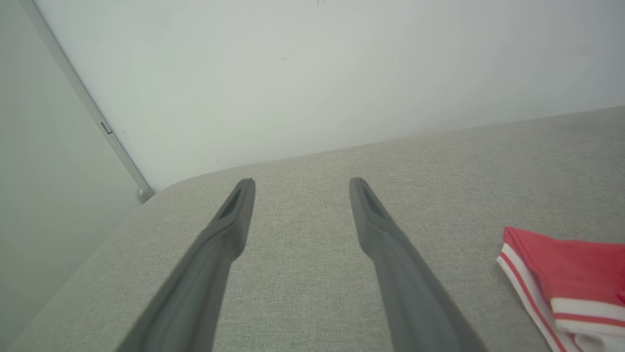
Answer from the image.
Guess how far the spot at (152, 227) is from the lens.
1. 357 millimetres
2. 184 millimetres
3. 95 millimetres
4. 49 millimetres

1

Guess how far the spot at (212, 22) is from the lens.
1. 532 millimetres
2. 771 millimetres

1

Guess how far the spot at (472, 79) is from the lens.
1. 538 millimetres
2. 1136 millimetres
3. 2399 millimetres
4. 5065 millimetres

1

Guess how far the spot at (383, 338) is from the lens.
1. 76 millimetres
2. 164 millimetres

2

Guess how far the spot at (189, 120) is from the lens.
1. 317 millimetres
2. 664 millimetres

2

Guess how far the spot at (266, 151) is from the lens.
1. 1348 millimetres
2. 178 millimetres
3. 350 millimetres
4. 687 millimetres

4

